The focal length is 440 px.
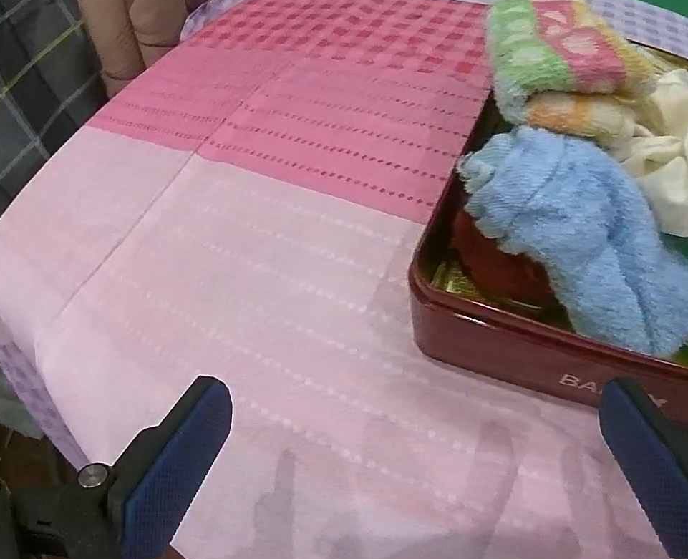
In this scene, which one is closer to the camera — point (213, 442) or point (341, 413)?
point (213, 442)

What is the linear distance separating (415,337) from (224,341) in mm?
88

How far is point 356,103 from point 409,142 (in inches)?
2.27

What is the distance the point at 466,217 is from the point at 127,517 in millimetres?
164

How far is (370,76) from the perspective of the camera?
0.305m

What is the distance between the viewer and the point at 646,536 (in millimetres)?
118

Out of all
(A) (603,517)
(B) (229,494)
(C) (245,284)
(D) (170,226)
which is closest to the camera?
(A) (603,517)

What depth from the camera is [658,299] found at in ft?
0.434

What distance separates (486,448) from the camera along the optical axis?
15.5 centimetres

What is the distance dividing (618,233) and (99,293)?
0.262m

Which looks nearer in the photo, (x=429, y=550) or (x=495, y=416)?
(x=429, y=550)

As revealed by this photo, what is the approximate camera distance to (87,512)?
60 mm

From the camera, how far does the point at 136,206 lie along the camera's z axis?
0.264 m

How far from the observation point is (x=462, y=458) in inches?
6.06

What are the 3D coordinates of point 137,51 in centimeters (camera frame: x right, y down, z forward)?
(-30.0, -30.3, 50.6)

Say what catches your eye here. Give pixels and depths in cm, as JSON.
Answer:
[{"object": "blue fluffy towel", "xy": [576, 247], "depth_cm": 13.7}, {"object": "dark red tin", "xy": [569, 376], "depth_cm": 14.1}, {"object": "pink checked tablecloth", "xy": [247, 225], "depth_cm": 23.8}, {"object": "cream cloth", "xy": [684, 161], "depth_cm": 13.1}]

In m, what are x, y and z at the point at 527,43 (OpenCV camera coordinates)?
(0.073, -0.098, 0.152)

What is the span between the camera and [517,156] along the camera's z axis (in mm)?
148
